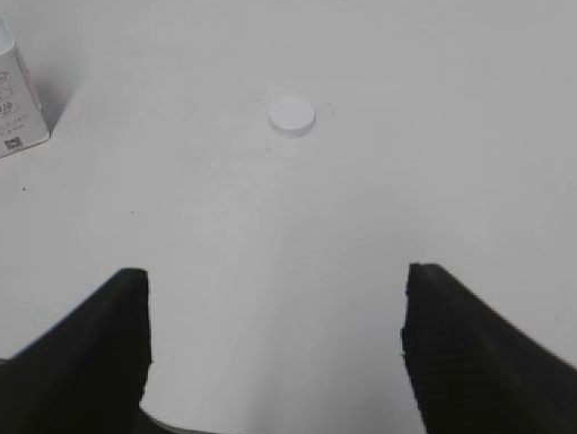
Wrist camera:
the spot at (x=130, y=19) to the cap located at (x=291, y=116) depth separation: 76 millimetres
range to the spot at (x=463, y=365): 91 millimetres
closer: the spot at (x=566, y=348) or the spot at (x=128, y=135): the spot at (x=566, y=348)
est. distance the spot at (x=116, y=391) to the cap located at (x=291, y=116): 380 millimetres
